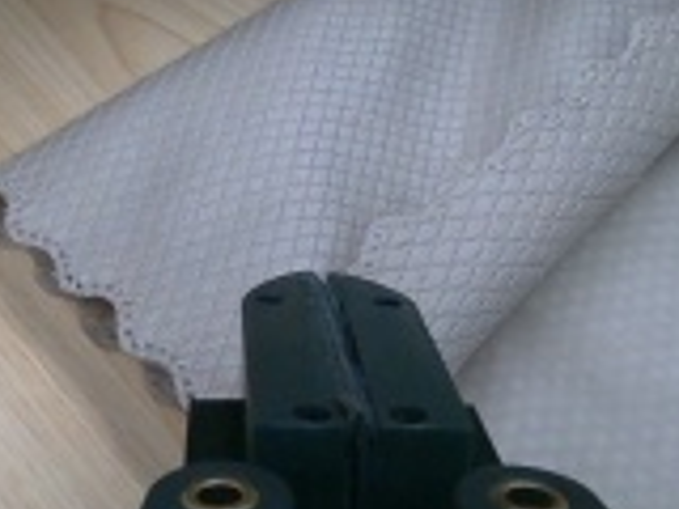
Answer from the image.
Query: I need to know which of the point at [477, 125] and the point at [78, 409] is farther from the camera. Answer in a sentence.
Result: Depth comparison of the point at [477, 125] and the point at [78, 409]: the farther is the point at [477, 125].
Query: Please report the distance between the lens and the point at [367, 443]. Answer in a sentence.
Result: From where the picture was taken, the point at [367, 443] is about 78 mm away.
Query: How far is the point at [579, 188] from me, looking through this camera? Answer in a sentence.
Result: The estimated depth of the point at [579, 188] from the camera is 143 mm.
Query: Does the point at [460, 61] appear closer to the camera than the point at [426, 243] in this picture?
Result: no
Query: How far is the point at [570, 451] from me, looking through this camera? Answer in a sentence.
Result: The point at [570, 451] lies at roughly 118 mm from the camera.
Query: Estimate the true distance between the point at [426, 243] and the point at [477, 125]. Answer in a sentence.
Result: As the crow flies, the point at [426, 243] to the point at [477, 125] is 45 mm.
